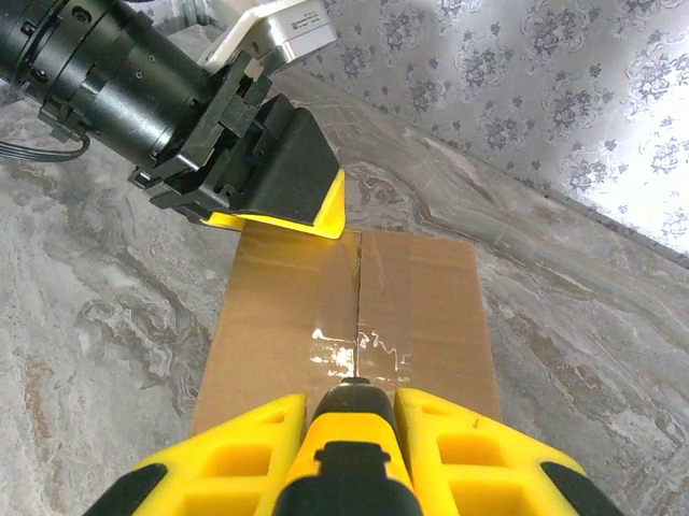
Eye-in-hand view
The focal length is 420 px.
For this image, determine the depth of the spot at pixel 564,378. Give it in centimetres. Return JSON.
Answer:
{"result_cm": 38.3}
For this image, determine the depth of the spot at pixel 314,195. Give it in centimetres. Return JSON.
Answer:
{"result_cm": 20.6}
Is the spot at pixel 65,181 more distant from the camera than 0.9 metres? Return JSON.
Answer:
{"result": false}
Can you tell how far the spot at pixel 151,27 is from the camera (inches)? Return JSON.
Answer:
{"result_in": 7.0}
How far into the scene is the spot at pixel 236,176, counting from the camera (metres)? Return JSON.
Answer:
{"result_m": 0.190}
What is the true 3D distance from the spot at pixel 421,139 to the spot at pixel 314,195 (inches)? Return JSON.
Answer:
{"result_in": 15.8}
